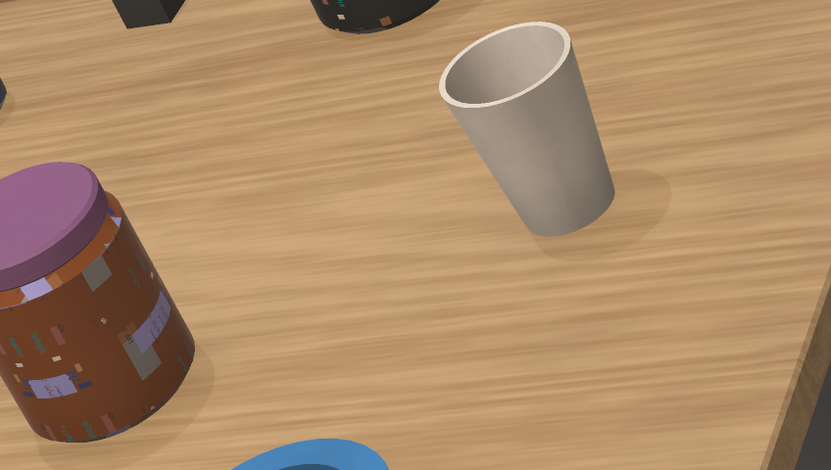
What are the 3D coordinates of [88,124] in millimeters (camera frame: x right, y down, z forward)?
(-179, -60, 1870)

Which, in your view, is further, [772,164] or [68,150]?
[68,150]

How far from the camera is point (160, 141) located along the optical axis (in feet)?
5.983

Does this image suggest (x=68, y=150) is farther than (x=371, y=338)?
Yes

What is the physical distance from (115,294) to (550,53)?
0.231m

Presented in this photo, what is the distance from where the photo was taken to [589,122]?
62.25 inches

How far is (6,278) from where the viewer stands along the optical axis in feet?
5.120

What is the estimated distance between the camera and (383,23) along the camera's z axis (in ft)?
5.953

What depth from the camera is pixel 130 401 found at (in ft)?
5.250

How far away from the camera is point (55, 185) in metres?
1.597

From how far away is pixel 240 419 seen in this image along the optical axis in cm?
158.3

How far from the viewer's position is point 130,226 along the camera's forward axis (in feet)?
5.255

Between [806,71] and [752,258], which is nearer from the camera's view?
[752,258]

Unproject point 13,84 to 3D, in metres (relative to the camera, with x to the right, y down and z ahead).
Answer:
(-0.228, -0.085, 1.944)

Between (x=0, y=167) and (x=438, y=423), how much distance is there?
44.1 cm

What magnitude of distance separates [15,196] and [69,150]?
0.832 ft

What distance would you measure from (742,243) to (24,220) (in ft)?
1.084
